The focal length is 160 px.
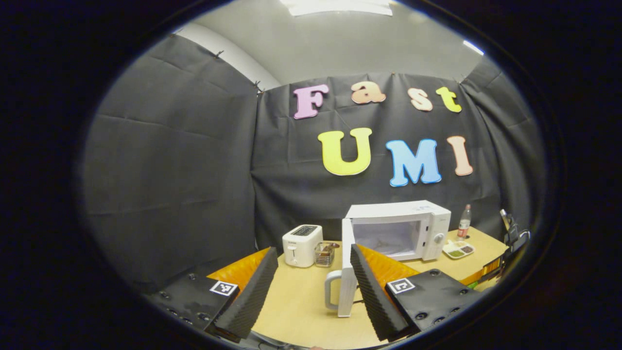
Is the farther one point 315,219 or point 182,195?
point 315,219

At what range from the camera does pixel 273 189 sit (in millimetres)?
1015

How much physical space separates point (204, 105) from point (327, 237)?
121.1 centimetres

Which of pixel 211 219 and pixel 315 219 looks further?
pixel 315 219

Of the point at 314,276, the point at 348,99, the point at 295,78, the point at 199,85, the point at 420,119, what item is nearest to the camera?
the point at 314,276

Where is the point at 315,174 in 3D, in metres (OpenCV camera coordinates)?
(0.017, -0.023, 0.969)

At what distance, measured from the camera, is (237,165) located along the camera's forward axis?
36.18 inches

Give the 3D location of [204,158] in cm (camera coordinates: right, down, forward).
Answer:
(-57.9, -11.8, 68.8)

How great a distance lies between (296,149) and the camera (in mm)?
1023

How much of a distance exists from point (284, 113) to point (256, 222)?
3.152 ft

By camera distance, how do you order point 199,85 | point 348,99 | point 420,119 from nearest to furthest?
point 199,85, point 420,119, point 348,99

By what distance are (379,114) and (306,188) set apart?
0.765 metres

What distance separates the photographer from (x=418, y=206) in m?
0.585

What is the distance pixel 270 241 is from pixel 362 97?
54.22 inches

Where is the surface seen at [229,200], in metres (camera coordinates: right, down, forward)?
(-0.489, 0.150, 0.812)

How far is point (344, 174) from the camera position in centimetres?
92.4

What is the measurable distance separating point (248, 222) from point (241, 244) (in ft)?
0.576

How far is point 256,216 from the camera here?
103.2cm

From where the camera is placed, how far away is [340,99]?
1017 millimetres

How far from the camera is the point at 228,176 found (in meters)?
0.839

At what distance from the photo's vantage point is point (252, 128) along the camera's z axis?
1.089m

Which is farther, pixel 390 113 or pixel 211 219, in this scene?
pixel 390 113

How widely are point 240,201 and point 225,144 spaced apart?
424 millimetres
